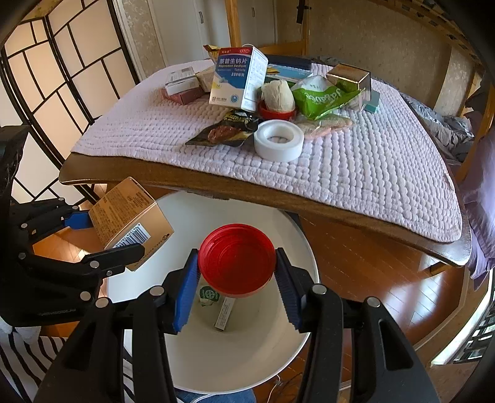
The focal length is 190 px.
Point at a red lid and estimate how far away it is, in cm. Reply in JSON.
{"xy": [236, 259], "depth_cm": 11.5}
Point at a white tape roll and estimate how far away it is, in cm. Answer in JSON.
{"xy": [269, 150], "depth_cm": 16.4}
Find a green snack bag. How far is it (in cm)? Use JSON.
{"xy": [315, 97], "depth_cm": 19.3}
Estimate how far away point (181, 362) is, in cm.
20.2
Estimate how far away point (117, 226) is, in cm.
12.2
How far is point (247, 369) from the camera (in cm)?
17.2
